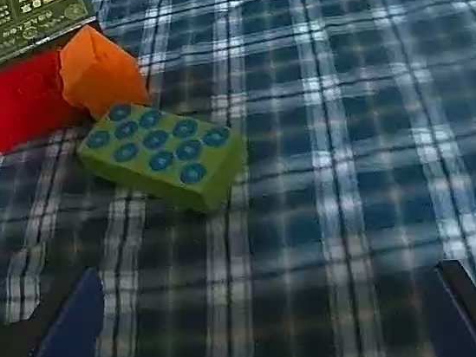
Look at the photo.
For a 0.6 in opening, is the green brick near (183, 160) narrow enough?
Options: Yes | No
No
